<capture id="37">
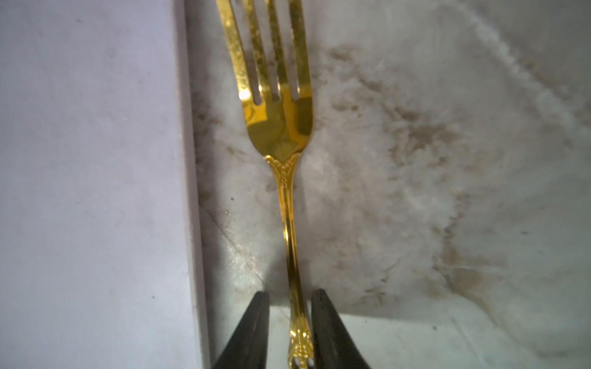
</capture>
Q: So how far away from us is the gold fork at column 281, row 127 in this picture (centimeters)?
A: 7.7 centimetres
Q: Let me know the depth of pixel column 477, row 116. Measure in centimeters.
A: 7.4 centimetres
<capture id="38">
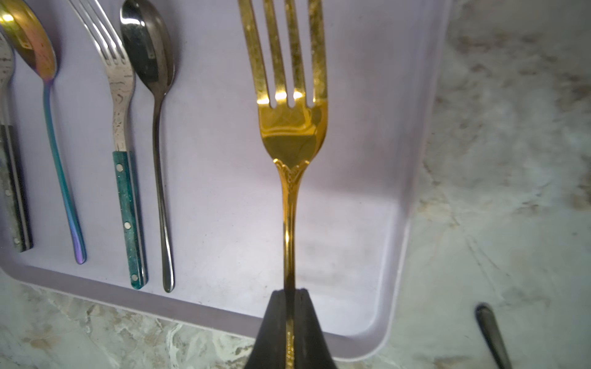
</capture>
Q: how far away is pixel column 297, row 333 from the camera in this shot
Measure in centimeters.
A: 6.8 centimetres
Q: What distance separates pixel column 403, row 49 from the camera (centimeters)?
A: 12.8 centimetres
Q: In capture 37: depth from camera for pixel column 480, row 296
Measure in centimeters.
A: 8.8 centimetres
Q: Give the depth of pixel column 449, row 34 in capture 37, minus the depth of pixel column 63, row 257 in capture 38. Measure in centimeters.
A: -13.7 centimetres
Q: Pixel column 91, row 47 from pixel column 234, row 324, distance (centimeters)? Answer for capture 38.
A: 24.0 centimetres
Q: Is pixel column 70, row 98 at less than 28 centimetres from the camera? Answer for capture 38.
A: yes
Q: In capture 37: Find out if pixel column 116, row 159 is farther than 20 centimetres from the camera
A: no
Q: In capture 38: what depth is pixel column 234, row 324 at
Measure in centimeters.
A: 17.6 centimetres
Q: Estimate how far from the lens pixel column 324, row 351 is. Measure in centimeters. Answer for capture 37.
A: 6.7 centimetres
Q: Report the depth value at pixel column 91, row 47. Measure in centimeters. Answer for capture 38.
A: 16.3 centimetres
